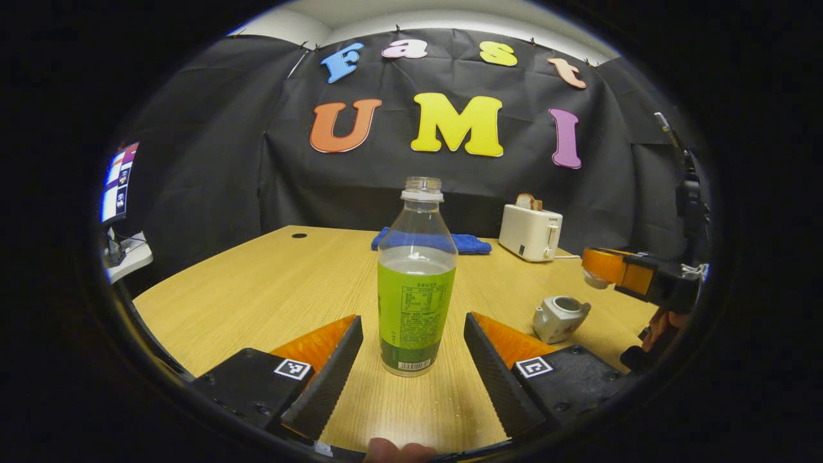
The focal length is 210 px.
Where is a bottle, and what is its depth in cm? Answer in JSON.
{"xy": [415, 248], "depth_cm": 13.0}
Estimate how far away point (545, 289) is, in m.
0.340
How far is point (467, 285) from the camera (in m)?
0.363
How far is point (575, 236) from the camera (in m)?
0.642
